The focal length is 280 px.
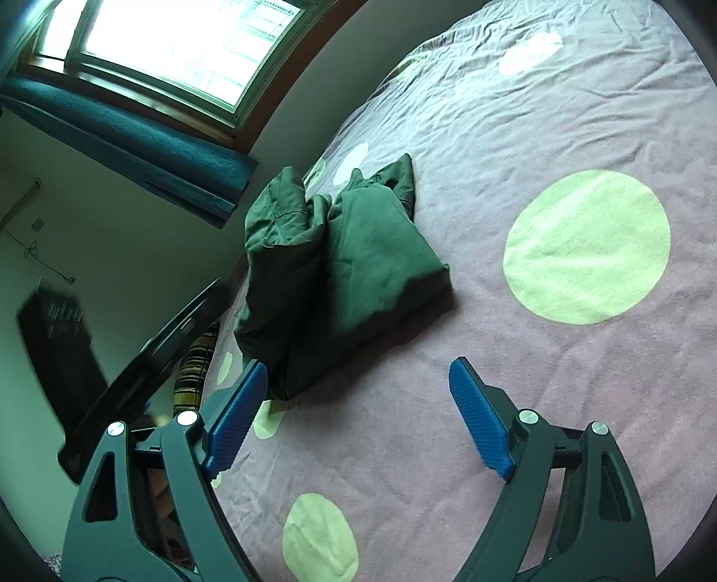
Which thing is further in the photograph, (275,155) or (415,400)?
(275,155)

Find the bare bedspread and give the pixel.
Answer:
[448, 403]

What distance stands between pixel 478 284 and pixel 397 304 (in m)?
0.060

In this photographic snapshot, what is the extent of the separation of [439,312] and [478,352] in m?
0.048

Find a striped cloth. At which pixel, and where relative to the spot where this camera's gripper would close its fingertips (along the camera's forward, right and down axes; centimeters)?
(193, 367), offset (74.1, -61.8, 25.7)

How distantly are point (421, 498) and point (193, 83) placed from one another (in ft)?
4.075

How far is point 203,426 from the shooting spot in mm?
70

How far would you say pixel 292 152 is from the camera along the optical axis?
83.6 centimetres

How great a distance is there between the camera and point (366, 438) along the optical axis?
0.615 feet

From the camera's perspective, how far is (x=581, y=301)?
0.108 meters

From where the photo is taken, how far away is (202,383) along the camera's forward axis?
836 millimetres

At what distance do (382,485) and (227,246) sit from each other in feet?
3.974

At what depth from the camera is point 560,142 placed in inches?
6.00

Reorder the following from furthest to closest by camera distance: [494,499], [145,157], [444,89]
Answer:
[145,157] > [444,89] > [494,499]

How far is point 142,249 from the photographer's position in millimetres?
1175

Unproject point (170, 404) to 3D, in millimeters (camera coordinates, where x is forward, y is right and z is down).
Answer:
(1017, -900, 551)

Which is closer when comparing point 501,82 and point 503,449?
point 503,449

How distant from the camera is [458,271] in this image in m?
0.194

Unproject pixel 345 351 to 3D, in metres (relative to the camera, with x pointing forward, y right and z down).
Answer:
(0.241, -0.012, 0.055)
